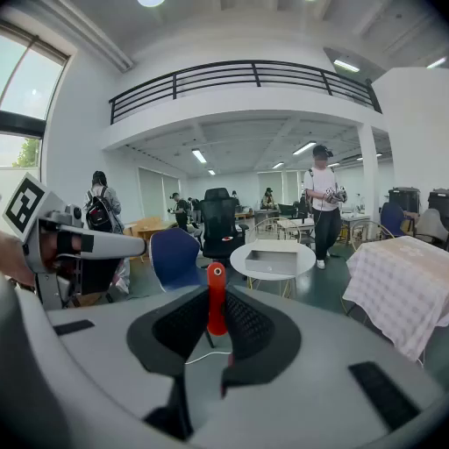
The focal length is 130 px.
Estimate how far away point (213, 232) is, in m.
1.826
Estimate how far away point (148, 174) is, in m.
3.767
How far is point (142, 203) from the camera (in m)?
3.450
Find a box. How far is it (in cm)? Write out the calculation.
Pixel: (268, 256)
Endpoints: (248, 254), (297, 258)
Size in the image = sqrt((297 - 248)^2 + (258 - 254)^2) = 49 px
True size: about 25.2 cm
Depth = focal length * true size / size in the image = 130 * 25.2 / 49 = 66.9 cm
